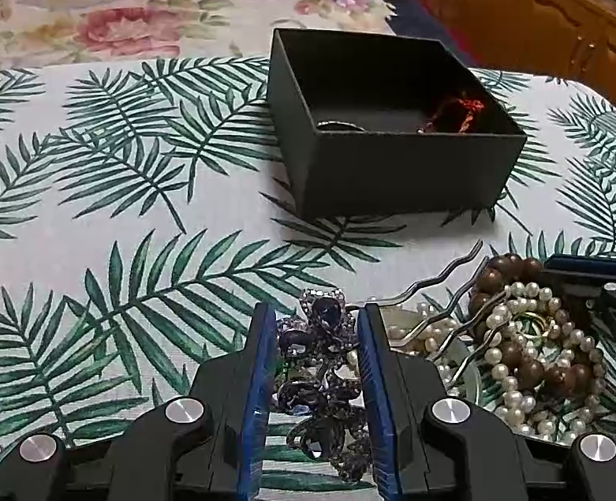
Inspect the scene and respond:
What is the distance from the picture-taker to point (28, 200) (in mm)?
240

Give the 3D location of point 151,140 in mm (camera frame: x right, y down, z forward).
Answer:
(-99, -68, 291)

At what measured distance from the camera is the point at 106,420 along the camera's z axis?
171 millimetres

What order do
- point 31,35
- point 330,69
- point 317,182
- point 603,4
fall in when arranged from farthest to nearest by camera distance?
point 603,4
point 31,35
point 330,69
point 317,182

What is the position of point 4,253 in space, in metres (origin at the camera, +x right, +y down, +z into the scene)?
(-0.155, 0.005, 0.213)

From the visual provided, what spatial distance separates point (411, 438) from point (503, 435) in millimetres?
16

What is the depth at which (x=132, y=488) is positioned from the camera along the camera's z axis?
0.205 ft

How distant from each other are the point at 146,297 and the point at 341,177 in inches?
4.46

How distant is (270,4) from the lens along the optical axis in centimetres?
125.2

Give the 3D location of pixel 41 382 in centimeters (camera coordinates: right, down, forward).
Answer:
(-10.9, 5.7, 17.4)

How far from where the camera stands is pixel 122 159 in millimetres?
275

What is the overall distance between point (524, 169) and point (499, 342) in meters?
0.176

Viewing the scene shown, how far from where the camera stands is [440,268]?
0.829 ft

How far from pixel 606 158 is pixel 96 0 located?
4.285ft

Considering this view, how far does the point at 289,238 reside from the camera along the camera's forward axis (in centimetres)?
25.3

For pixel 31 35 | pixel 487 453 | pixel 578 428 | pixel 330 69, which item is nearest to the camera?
pixel 487 453

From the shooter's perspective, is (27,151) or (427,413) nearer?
(427,413)

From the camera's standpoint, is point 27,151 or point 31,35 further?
point 31,35

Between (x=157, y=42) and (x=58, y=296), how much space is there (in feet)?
3.222

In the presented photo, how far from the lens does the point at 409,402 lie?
0.290 ft

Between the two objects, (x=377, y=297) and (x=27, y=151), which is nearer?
(x=377, y=297)

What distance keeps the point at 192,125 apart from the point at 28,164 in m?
0.112

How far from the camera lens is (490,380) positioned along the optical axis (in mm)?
206
